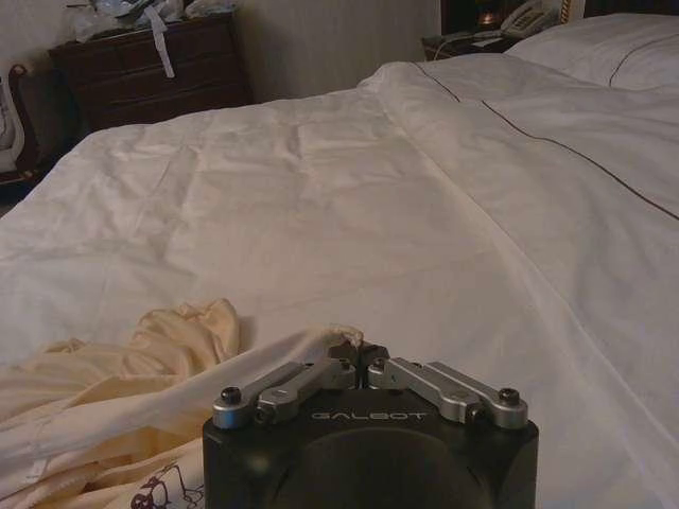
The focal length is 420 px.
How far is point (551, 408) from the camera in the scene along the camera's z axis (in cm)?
37.9

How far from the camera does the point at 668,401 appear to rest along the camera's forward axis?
0.35m

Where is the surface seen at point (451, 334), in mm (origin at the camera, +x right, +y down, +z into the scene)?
(136, 89, 478)

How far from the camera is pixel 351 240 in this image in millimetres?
679

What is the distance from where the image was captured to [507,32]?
1881 mm

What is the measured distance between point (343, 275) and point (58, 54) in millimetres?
2980

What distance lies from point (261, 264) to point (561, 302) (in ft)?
1.42

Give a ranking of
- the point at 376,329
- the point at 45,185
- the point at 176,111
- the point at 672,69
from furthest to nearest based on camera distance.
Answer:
the point at 176,111 → the point at 45,185 → the point at 672,69 → the point at 376,329

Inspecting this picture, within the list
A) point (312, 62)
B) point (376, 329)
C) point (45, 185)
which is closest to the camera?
point (376, 329)

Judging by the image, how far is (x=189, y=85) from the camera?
9.283 ft

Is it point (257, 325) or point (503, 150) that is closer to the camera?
point (257, 325)

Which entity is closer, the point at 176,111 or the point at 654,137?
the point at 654,137

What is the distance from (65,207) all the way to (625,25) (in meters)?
1.76

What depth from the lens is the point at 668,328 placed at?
40.2cm

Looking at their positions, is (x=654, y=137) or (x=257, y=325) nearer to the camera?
(x=257, y=325)

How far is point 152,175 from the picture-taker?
1.10 meters

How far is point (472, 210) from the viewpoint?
2.177ft

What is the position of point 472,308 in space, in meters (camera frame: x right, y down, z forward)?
(0.169, 0.062, 0.502)

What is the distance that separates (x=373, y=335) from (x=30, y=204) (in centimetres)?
104.1

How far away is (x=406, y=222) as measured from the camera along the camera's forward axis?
694 mm

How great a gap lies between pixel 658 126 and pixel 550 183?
0.791ft

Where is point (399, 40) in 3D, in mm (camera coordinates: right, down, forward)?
(541, -1768, 3364)

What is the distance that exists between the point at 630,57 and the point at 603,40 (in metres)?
0.18
